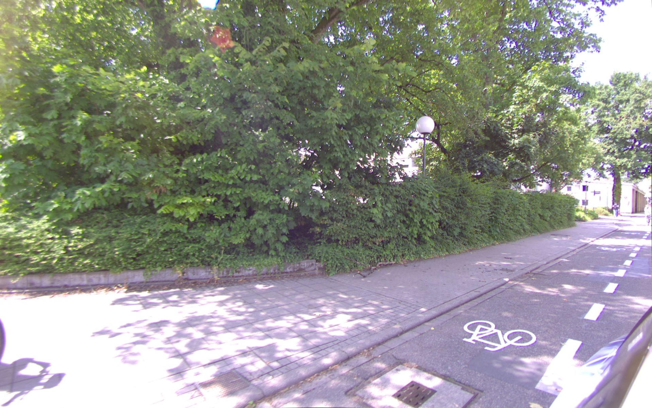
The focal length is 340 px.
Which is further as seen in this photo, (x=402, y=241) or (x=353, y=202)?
(x=402, y=241)

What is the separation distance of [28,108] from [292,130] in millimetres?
4330

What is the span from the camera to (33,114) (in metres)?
5.58

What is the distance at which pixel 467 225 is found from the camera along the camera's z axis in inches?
402

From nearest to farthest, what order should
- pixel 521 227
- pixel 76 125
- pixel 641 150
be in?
pixel 76 125 < pixel 521 227 < pixel 641 150

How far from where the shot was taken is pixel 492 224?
1226cm

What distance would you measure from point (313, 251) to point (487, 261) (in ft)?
15.3

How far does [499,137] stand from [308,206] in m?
12.5

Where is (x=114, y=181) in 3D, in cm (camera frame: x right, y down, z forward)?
(-339, -29, 551)

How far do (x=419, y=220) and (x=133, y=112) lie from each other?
688cm

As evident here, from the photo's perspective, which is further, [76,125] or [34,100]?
[34,100]

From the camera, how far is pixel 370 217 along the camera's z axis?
728 centimetres

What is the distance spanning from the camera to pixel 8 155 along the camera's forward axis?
5735 millimetres

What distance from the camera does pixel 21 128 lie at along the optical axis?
5.51 m

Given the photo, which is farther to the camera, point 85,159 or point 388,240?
point 388,240

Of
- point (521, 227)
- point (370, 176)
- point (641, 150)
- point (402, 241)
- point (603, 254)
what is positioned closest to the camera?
point (370, 176)

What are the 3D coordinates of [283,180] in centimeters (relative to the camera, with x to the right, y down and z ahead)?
(-71, -35, 629)

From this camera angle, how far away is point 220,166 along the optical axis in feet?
20.9

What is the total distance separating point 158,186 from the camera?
5530 millimetres

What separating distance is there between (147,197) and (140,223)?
1.35 feet

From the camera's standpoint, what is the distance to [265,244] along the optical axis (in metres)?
6.37

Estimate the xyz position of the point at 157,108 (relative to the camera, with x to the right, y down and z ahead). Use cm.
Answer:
(-285, -153, 586)

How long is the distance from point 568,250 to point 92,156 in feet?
42.1
